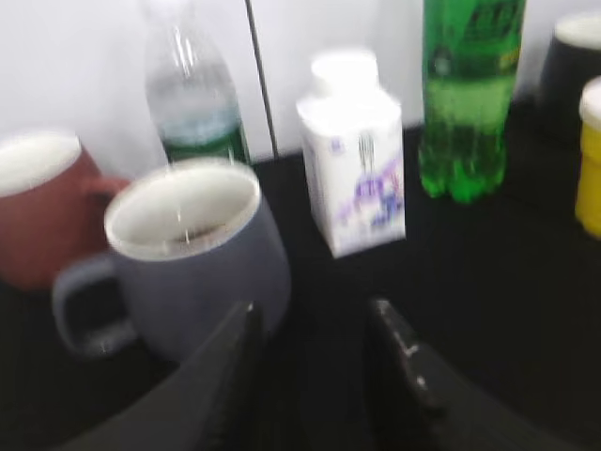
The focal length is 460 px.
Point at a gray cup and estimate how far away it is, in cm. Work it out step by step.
Position in the image: (197, 249)
Endpoints: (52, 304), (277, 230)
Apparent size = √((277 - 52)² + (304 - 230)²) = 237 px
Real size ≈ 10.7 cm
Depth = focal length × real size / apparent size = 460 × 10.7 / 237 = 20.8 cm
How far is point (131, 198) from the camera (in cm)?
23.1
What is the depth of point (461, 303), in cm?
25.2
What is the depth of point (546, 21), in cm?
42.2
